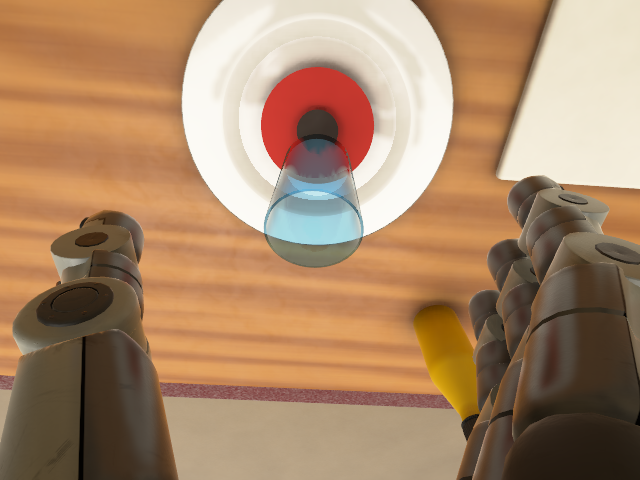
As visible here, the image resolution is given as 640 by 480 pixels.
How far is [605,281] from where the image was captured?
70 mm

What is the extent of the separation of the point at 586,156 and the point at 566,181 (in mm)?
29

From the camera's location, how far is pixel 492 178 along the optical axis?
0.38 metres

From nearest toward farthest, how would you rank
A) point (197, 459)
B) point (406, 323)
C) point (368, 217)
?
1. point (368, 217)
2. point (406, 323)
3. point (197, 459)

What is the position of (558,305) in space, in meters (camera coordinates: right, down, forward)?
(0.049, 0.013, 0.069)

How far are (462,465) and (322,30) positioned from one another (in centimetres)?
32.2

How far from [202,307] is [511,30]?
46.4cm

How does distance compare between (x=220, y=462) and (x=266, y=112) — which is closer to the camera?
(x=266, y=112)

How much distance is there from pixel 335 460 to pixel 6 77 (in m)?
1.68

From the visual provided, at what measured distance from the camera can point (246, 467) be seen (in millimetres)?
1536

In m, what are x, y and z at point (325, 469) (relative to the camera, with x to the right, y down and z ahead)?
(0.025, 1.040, 1.544)

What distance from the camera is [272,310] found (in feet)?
1.54

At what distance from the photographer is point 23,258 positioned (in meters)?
0.43

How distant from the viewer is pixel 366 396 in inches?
49.55

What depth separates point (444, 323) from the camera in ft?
1.40

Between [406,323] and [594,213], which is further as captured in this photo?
[406,323]

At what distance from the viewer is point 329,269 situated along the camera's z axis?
0.43 m

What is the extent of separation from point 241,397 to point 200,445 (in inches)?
16.14

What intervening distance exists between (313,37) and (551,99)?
230mm

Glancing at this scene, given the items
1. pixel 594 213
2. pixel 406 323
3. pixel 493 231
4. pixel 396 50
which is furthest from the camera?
pixel 406 323

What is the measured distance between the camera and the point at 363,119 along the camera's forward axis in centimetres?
32.7

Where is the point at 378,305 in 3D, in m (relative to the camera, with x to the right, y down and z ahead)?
(0.080, 0.089, 0.464)

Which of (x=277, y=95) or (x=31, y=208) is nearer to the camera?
(x=277, y=95)
